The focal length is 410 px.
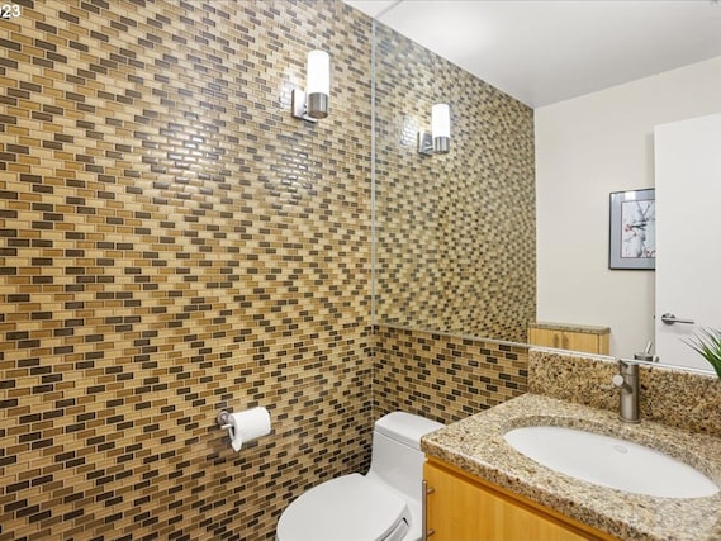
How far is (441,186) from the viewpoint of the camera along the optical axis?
1791mm

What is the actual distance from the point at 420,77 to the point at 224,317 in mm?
1355

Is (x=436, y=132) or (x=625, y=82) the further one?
(x=436, y=132)

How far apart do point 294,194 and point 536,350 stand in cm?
109

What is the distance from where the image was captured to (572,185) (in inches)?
54.1

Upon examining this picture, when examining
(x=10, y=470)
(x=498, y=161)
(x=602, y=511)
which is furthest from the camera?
(x=498, y=161)

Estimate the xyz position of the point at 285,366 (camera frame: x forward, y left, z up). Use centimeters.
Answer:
(164, 30, -39)

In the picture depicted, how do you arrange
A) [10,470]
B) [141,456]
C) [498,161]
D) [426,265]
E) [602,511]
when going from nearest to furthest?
1. [602,511]
2. [10,470]
3. [141,456]
4. [498,161]
5. [426,265]

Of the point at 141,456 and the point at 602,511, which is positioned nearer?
the point at 602,511

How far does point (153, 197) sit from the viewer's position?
51.8 inches

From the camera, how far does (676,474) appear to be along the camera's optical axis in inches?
37.9

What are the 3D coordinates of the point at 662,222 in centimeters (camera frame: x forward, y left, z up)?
(117, -88, 14)

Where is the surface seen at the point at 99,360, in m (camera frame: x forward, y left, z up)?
(1.22, 0.77, -0.27)

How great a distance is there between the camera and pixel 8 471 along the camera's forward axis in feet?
3.56

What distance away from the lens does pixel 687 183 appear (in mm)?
1133

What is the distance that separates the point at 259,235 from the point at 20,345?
0.77m

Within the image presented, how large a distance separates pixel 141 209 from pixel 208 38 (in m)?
0.66

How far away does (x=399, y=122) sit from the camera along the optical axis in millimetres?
1934

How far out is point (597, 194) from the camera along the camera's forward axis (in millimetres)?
1307

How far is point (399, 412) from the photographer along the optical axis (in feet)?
5.94

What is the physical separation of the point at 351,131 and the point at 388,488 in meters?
1.57

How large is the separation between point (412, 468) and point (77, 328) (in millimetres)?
1256

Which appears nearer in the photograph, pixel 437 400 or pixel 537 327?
pixel 537 327
